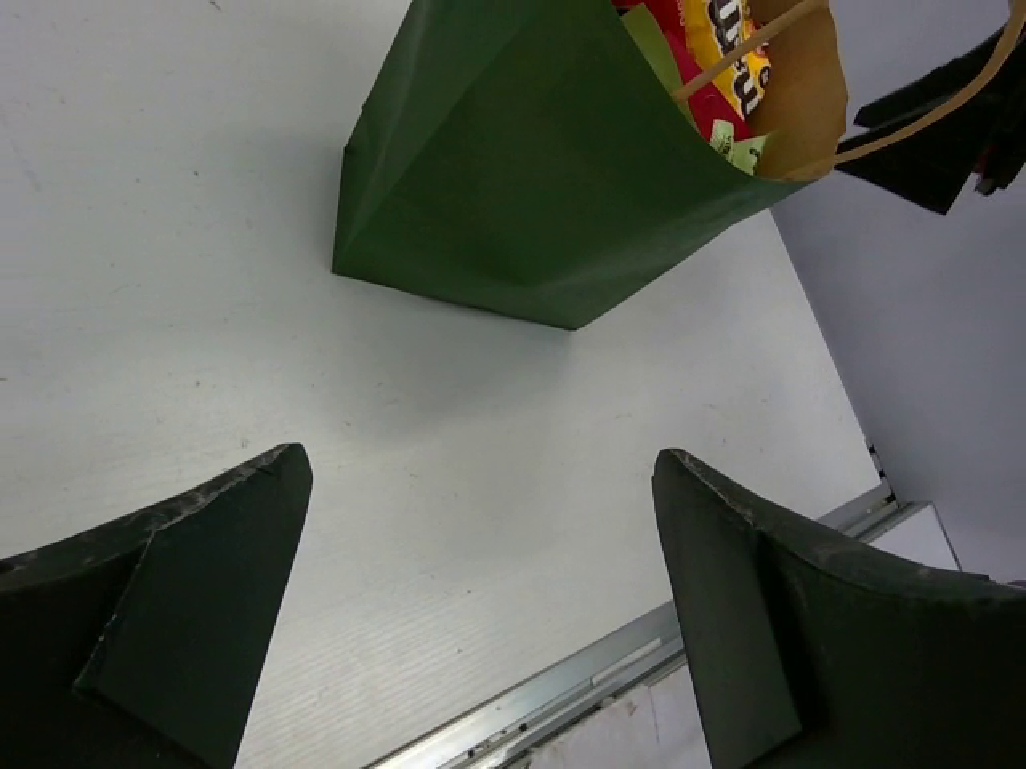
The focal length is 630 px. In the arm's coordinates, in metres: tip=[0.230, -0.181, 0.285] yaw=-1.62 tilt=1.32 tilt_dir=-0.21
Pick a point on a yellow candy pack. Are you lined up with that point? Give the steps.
Yellow candy pack: at (710, 32)
Spot straight below the gripper: (252, 570)
Error right in the picture ≈ 0.139 m
Error up in the picture ≈ 0.252 m
Picture right, in the arm's axes = (cos(yaw), sin(yaw)) = (cos(-1.62), sin(-1.62)) = (-0.049, -0.999)
Picture up, in the arm's axes = (-sin(yaw), cos(yaw)) = (0.999, -0.049)
Move = error right * picture right + error up * picture up = 0.139 * (-0.049, -0.999) + 0.252 * (0.999, -0.049) = (0.245, -0.151) m
Goal = tip + move = (0.230, -0.181) + (0.245, -0.151) = (0.475, -0.332) m
Length of the move = sqrt(0.245^2 + (-0.151)^2) = 0.288 m
Lined up (within 0.02 m)? 0.288 >= 0.02, so no
